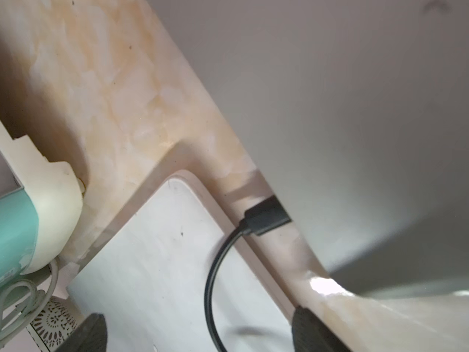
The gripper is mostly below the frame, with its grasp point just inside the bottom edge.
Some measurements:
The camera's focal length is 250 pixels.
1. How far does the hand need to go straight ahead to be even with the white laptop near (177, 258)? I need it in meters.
0.042
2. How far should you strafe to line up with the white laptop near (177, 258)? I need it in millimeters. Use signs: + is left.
+12
